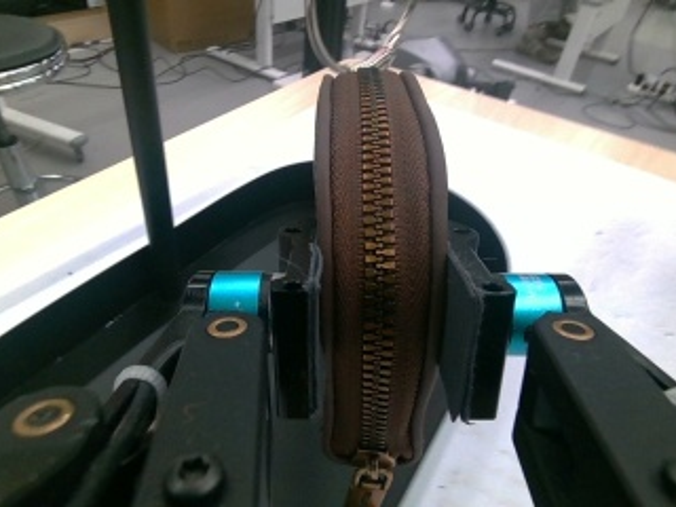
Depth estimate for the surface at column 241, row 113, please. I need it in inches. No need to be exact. 17 inches
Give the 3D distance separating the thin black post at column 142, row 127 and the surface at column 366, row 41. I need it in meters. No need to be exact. 2.51 meters
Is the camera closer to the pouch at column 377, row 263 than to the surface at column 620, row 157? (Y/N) Y
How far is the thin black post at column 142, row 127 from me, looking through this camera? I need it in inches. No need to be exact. 7 inches
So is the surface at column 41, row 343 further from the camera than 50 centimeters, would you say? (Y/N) N
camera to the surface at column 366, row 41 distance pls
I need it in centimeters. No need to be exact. 243 centimeters
